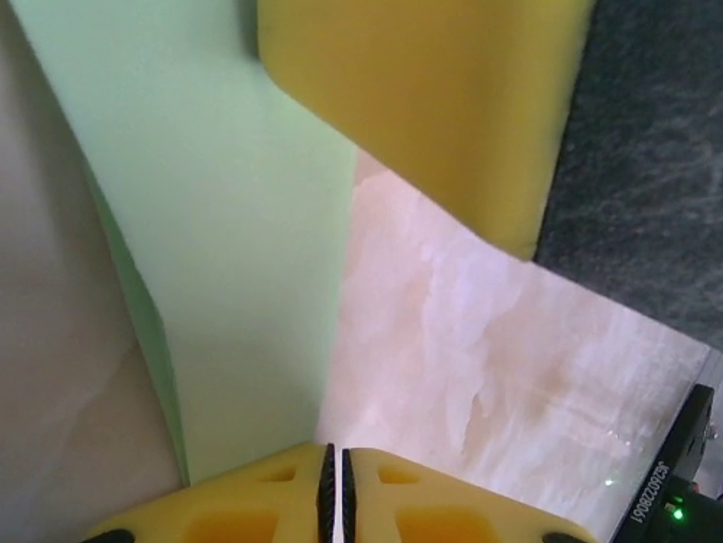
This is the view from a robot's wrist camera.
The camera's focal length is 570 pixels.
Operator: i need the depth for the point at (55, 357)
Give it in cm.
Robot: 5.9 cm.
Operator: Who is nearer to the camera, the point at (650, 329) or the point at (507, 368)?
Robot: The point at (507, 368).
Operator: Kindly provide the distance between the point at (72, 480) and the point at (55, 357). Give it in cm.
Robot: 1.6 cm.
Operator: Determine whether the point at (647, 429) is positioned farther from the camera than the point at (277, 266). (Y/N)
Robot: Y.
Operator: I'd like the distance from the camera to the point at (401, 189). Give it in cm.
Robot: 9.8 cm.
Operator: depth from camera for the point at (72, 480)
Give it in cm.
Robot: 6.4 cm.
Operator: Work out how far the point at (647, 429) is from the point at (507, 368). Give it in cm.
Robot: 18.7 cm.
